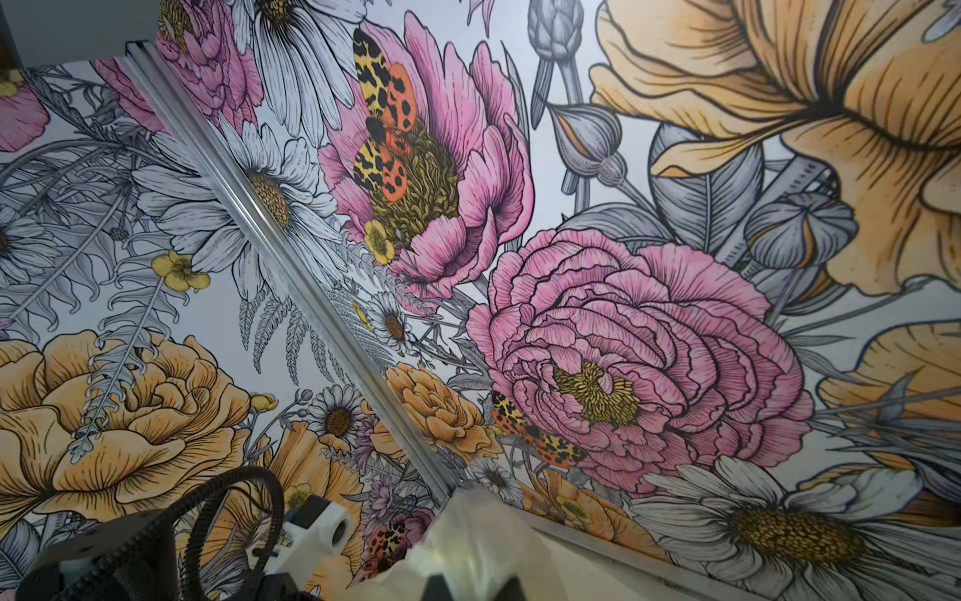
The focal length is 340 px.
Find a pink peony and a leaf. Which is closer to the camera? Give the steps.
Pink peony: pixel (635, 355), depth ≈ 33.8 cm
Leaf: pixel (622, 220), depth ≈ 27.6 cm
Depths: 27.6 < 33.8
Closer: leaf
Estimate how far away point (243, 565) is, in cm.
7.1
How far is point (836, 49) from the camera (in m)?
0.173
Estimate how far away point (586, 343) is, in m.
0.365
